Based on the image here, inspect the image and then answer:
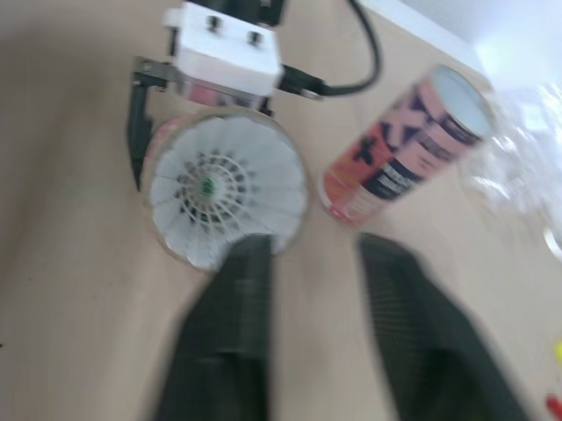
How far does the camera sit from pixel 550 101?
1.832 ft

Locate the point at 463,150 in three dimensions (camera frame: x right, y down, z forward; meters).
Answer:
(0.129, -0.043, 0.245)

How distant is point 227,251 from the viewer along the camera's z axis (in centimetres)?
8.5

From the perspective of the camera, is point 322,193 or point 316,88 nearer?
point 316,88

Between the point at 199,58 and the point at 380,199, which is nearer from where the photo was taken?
the point at 199,58

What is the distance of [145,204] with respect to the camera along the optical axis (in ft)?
0.458

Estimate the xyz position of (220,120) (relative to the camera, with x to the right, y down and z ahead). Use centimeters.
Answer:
(-2.4, -3.6, 13.7)

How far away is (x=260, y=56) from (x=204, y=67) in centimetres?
2.6

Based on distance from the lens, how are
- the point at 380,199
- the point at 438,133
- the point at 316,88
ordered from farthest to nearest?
the point at 380,199 > the point at 438,133 > the point at 316,88

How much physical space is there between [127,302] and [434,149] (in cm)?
23.0

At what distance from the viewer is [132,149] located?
221 mm

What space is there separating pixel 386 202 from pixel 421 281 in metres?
0.244

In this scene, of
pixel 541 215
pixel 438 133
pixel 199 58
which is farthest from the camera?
pixel 541 215

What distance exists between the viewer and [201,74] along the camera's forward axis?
151 mm

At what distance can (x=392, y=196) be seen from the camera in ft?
0.973

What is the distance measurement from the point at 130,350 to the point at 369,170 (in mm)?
214

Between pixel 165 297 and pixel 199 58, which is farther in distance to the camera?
pixel 165 297

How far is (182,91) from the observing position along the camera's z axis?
0.159m

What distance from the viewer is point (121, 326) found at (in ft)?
0.682

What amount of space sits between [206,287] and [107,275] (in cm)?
17.4

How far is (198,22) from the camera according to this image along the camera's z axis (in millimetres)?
155

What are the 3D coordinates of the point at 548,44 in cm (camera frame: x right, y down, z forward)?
(46.2, -29.0, 59.7)

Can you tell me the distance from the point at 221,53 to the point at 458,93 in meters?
0.184
